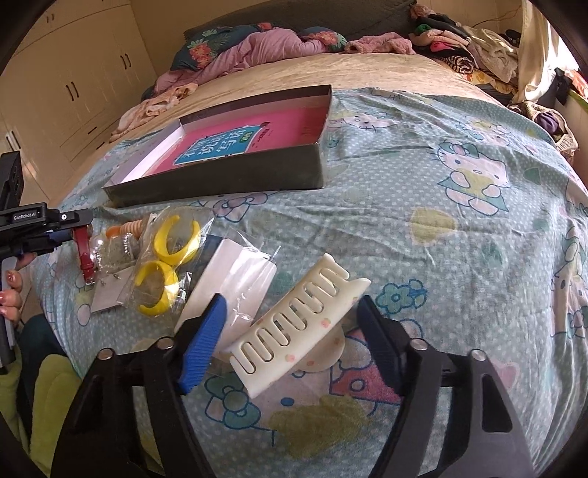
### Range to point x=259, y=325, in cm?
About 9.5 cm

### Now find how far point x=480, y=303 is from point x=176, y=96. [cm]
About 135.8 cm

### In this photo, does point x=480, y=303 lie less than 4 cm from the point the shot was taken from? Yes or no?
No

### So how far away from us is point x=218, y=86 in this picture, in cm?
About 77.2 cm

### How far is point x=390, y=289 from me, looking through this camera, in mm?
About 118 mm

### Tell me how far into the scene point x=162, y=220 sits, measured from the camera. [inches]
About 5.7 in

